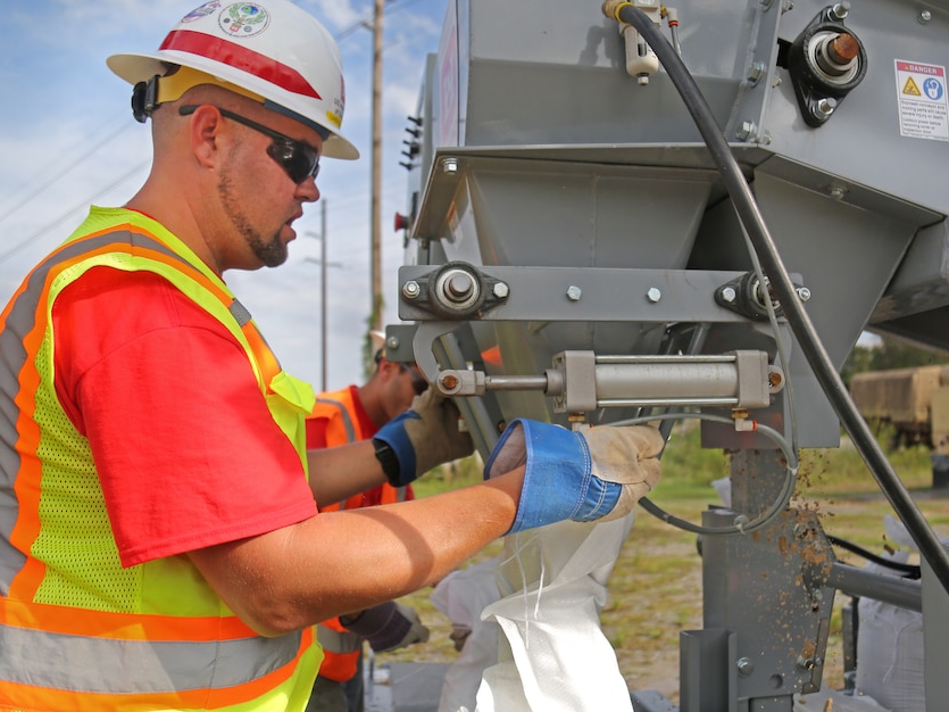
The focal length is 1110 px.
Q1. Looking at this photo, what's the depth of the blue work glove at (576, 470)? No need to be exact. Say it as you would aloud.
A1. Four feet.

